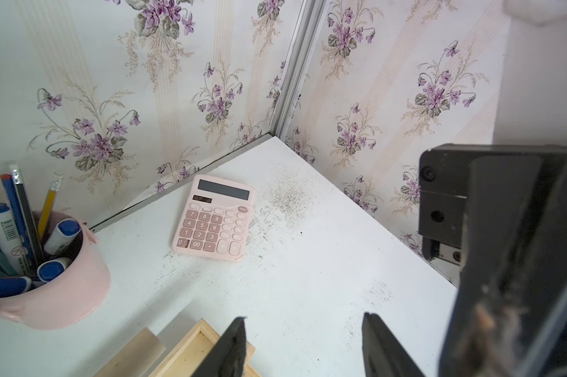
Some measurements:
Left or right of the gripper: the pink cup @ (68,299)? Left.
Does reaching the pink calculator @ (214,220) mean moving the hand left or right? Left.
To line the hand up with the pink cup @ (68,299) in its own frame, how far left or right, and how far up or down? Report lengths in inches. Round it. Left: 11 inches / down: 5 inches.
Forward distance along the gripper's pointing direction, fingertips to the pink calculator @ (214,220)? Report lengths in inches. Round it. 12 inches.
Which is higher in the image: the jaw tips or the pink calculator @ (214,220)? The pink calculator @ (214,220).
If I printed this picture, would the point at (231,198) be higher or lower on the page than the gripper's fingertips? Higher.
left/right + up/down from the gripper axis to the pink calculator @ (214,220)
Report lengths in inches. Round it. Left: 7 inches / down: 6 inches.
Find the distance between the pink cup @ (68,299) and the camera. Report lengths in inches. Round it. 10 inches.
